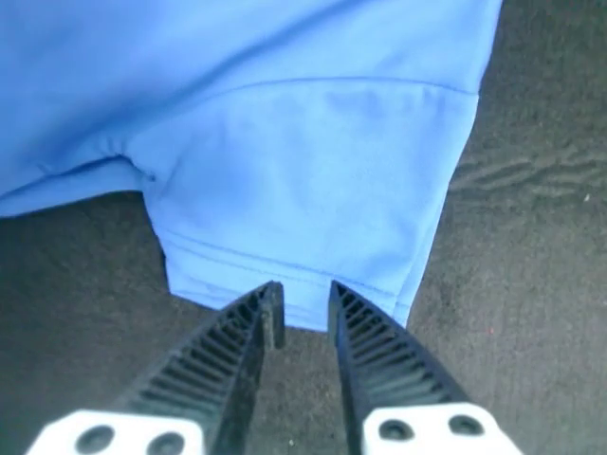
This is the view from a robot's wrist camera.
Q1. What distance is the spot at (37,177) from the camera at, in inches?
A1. roughly 6.9 in

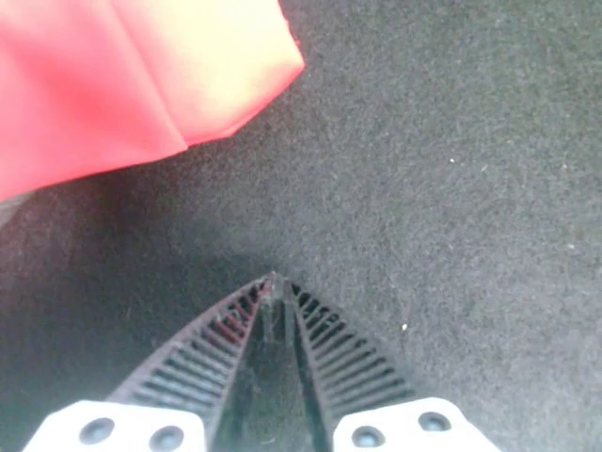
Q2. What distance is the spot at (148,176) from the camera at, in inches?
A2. roughly 5.5 in

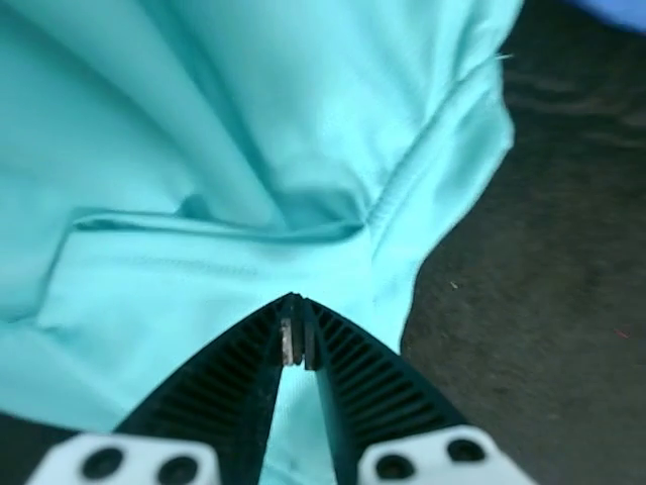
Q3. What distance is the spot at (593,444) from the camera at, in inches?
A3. roughly 8.1 in

